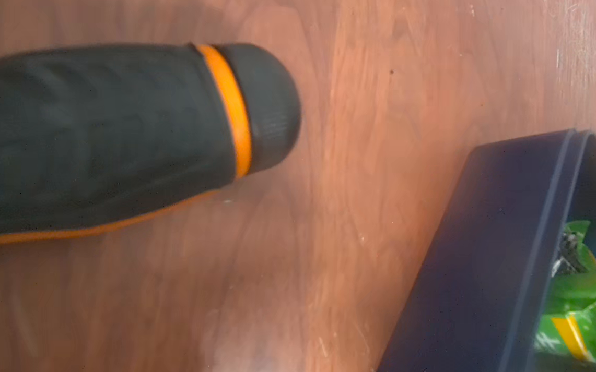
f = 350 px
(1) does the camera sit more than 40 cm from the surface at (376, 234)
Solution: no
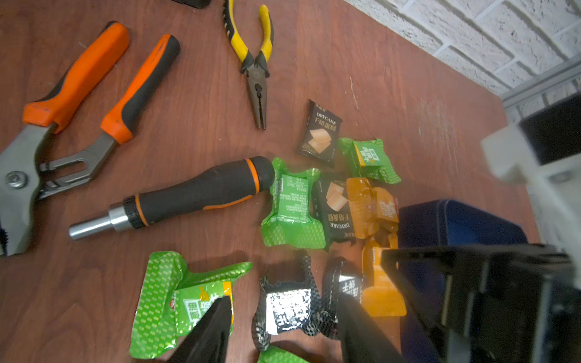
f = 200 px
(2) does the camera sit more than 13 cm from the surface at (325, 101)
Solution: yes
